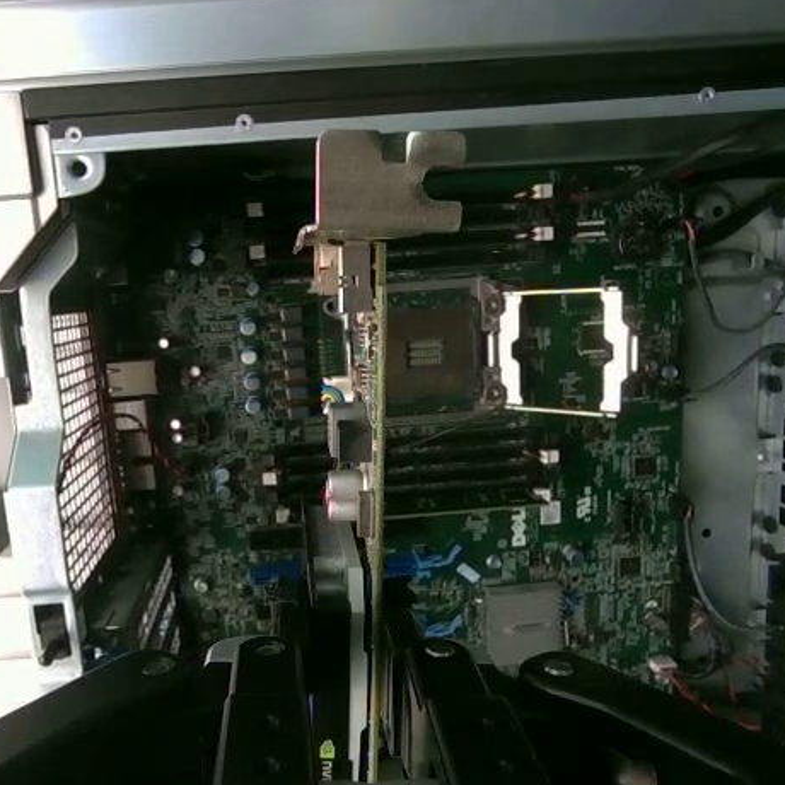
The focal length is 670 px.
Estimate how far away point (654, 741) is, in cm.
8.3
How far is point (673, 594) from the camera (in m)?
0.39
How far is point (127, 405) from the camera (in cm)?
33.1
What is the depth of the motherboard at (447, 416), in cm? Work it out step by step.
Physical size ≈ 30.3 cm
Endpoints: (115, 411), (680, 421)
Size in pixels = √((680 − 115)² + (421 − 411)²) = 565 px
Distance from the camera = focal length × physical size / size in pixels = 670 × 30.3 / 565 = 35.9 cm
